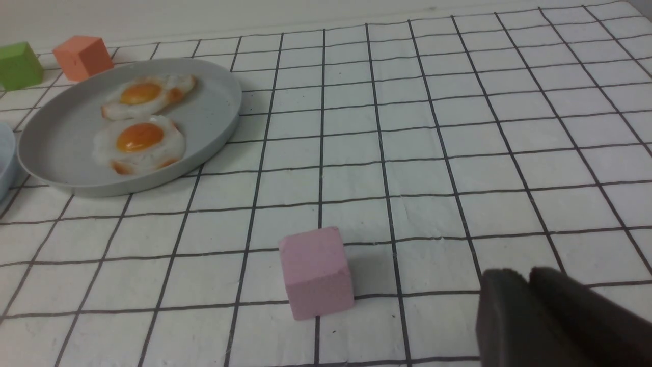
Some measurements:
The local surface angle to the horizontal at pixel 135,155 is 5°.
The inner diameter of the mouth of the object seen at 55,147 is 181mm.
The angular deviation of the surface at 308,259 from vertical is 87°.
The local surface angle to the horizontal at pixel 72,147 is 1°.
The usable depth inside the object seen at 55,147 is 16mm.
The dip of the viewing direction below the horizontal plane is 42°.
